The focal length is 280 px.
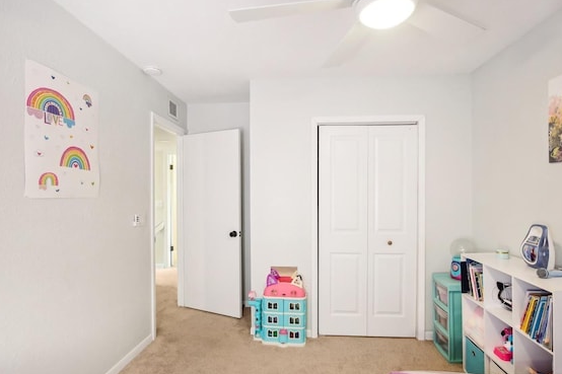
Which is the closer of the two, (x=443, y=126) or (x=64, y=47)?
(x=64, y=47)

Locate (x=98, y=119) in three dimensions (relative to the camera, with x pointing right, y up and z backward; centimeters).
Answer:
(-126, 47, -199)

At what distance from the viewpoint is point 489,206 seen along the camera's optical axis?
7.74 feet

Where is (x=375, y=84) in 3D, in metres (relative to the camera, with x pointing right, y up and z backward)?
(0.88, 0.95, -2.68)

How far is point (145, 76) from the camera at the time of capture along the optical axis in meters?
2.58

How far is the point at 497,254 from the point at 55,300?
9.52ft

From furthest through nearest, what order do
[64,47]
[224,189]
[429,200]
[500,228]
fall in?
[224,189] > [429,200] > [500,228] > [64,47]

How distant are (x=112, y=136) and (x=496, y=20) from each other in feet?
8.92

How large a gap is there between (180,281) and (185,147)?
161 centimetres

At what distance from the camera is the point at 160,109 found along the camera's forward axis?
2.87 meters

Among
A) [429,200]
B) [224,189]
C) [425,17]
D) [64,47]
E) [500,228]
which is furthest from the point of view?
[224,189]

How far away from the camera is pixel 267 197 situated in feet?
8.95

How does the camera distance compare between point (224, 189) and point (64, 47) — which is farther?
point (224, 189)

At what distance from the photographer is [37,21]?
5.07ft

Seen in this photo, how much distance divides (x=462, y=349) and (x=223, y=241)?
7.81 ft

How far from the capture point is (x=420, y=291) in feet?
8.56

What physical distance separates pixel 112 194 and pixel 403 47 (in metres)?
2.42

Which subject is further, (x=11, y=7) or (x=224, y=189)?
(x=224, y=189)

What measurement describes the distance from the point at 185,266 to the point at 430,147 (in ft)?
9.61

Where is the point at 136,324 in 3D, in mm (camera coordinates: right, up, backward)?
(-1225, -1170, -2376)

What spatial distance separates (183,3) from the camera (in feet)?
5.37

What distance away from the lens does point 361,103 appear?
268 cm

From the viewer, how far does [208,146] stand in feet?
10.7
